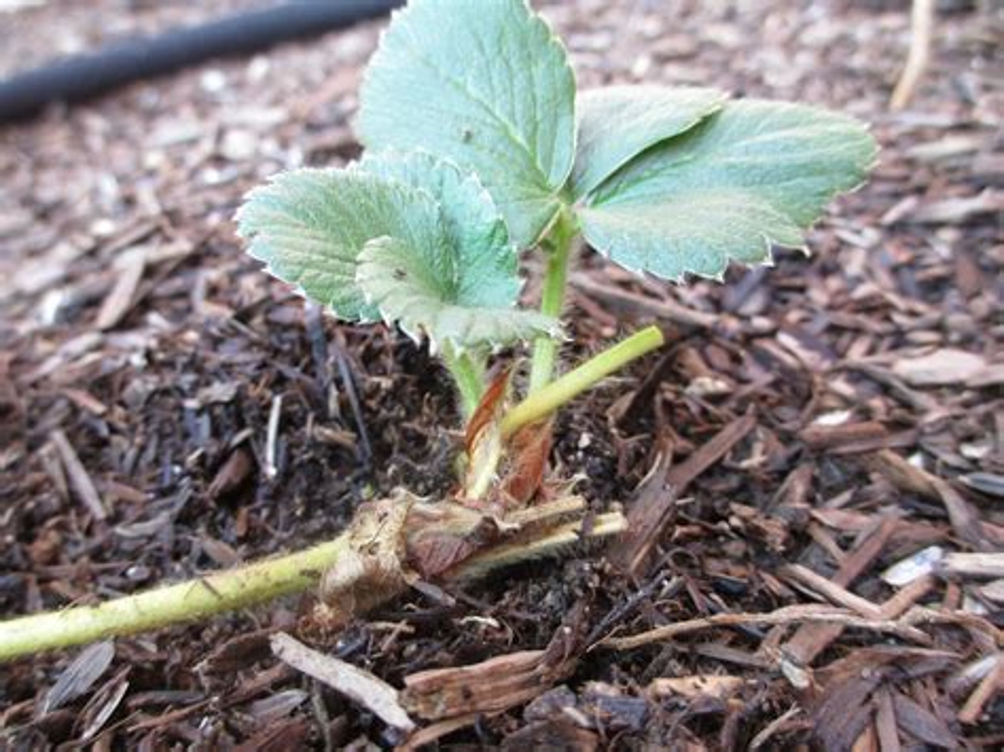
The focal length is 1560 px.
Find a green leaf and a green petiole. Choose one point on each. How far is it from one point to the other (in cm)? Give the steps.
Green leaf: pixel (727, 189), depth ≈ 21.1 cm
Green petiole: pixel (581, 380), depth ≈ 20.5 cm
Offset in the image plane ≈ 3.3 cm
Depth offset = 21.1 − 20.5 = 0.6 cm
Distance = √(offset in the image plane² + depth offset²) = √(3.3² + 0.6²) = 3.4 cm
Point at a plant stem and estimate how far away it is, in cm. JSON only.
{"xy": [551, 297], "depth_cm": 21.5}
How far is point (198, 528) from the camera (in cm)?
22.6
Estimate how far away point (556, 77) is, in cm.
21.5
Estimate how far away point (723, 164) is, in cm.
21.4
